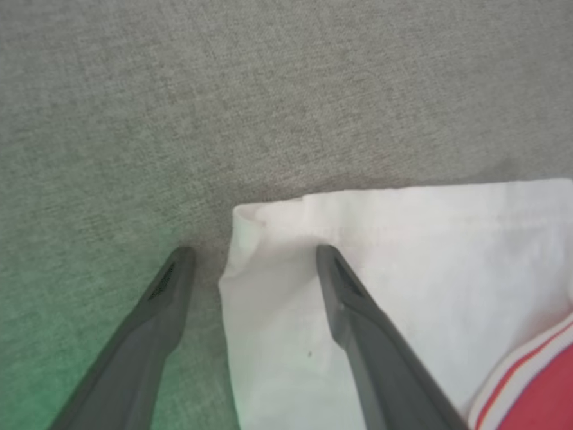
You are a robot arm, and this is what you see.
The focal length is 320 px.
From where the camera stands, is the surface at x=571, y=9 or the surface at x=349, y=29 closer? The surface at x=349, y=29
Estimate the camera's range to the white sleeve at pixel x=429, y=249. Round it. 0.12 metres
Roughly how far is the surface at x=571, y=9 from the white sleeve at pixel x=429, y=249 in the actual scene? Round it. 0.18 metres
